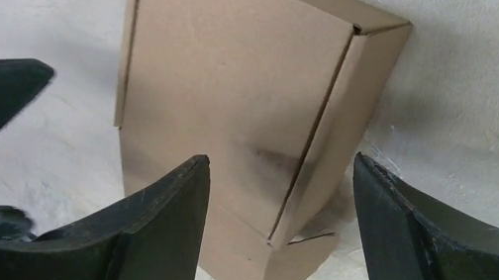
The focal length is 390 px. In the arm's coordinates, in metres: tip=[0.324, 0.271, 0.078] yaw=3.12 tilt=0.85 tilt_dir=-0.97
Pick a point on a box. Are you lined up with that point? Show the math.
Box: pixel (256, 69)
Going straight down, the gripper lands at: (284, 160)
Gap right in the image ≈ -0.012 m
Gap up in the image ≈ 0.035 m
Image right, in the arm's axes = (cos(yaw), sin(yaw)) = (cos(3.12), sin(3.12)) = (-1.000, 0.022)
Image up, in the arm's axes = (-sin(yaw), cos(yaw)) = (-0.022, -1.000)
Move = gap right * image right + gap up * image up = -0.012 * (-1.000, 0.022) + 0.035 * (-0.022, -1.000) = (0.011, -0.035) m
Target = tip + move = (0.324, 0.271) + (0.011, -0.035) = (0.335, 0.236) m
Length of the move = sqrt(0.011^2 + (-0.035)^2) = 0.037 m
Lined up (within 0.02 m)? 0.037 >= 0.02, so no
